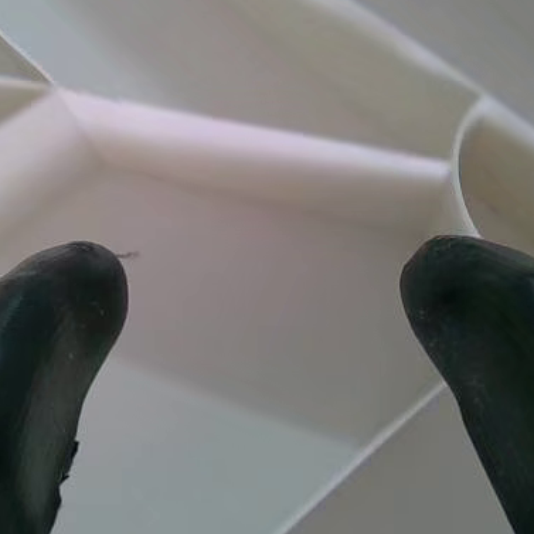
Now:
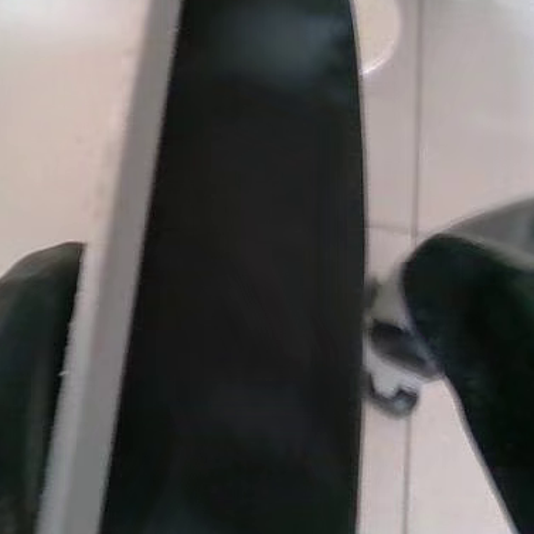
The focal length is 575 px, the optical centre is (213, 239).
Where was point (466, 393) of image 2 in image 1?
on the gripper
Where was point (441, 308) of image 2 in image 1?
on the gripper
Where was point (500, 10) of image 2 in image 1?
out of view
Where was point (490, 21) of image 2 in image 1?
out of view
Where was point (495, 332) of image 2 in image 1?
on the gripper
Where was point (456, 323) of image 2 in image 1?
on the gripper
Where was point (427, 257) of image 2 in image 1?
on the gripper
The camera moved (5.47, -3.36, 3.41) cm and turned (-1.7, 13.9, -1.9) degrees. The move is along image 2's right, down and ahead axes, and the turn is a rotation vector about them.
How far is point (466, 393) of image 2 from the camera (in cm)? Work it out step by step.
In image 1: it moves with the camera, so can't triangulate
Depth ≈ 8.2 cm
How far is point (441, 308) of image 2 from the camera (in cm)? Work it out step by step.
In image 1: it moves with the camera, so can't triangulate
Depth ≈ 8.9 cm
